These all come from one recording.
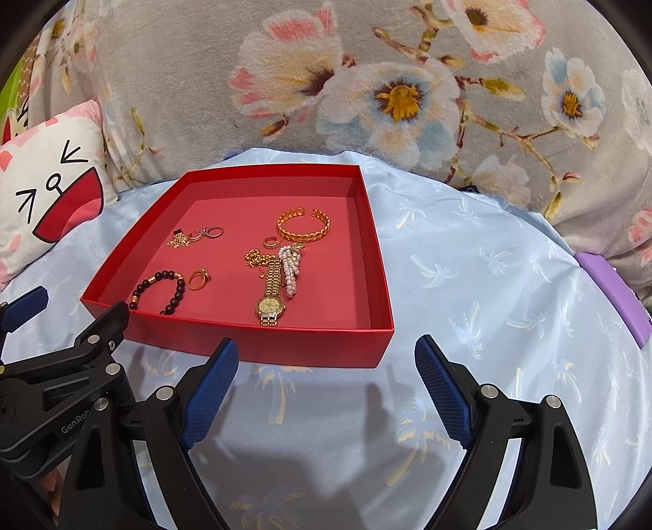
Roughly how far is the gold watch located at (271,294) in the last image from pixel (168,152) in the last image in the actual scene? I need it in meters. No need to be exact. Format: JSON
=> {"result_m": 0.40}
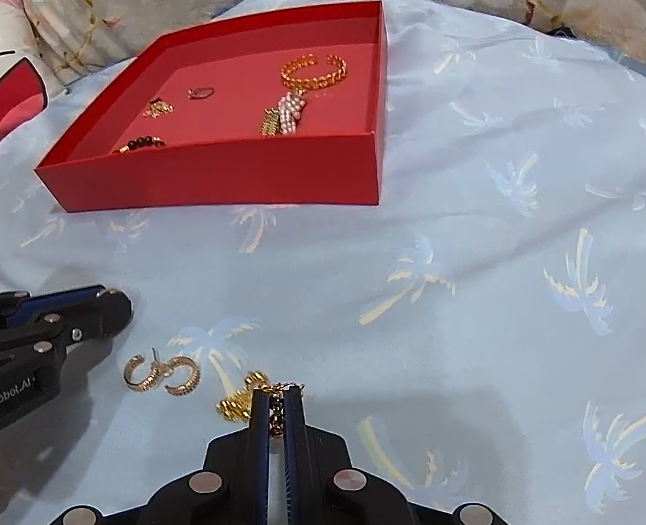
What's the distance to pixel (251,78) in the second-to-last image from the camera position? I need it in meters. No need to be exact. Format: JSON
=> {"result_m": 0.28}
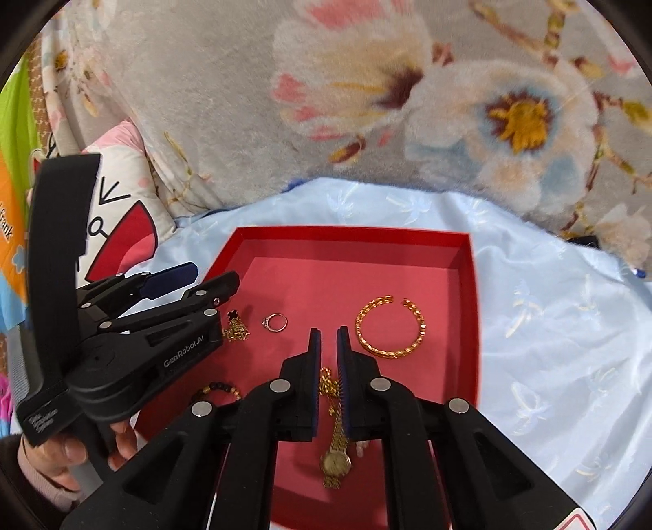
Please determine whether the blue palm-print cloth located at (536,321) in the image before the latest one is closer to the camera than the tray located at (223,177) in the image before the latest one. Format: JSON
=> {"result": true}
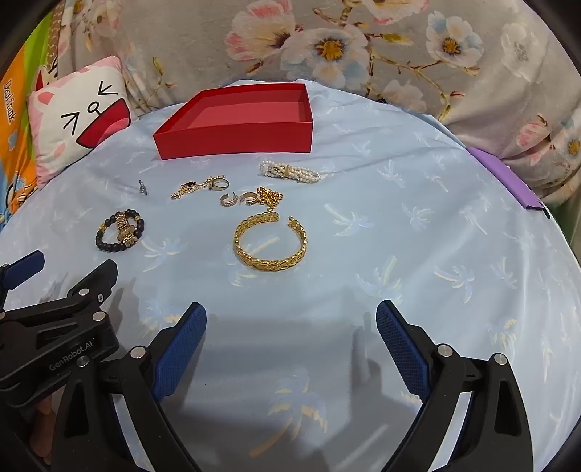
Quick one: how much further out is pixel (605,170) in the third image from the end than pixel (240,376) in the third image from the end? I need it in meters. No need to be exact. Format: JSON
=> {"result_m": 0.07}
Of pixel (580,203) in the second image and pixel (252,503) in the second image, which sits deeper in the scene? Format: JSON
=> {"result": "pixel (580,203) in the second image"}
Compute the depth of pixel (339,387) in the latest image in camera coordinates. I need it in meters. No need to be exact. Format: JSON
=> {"result_m": 0.11}
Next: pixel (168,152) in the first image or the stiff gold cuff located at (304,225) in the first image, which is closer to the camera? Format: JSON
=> {"result": "stiff gold cuff located at (304,225) in the first image"}
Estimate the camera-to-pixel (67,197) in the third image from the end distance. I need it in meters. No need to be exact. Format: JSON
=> {"result_m": 0.26}
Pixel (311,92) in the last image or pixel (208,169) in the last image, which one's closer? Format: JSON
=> {"result": "pixel (208,169) in the last image"}
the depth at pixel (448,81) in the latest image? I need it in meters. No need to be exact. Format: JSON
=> {"result_m": 0.35}
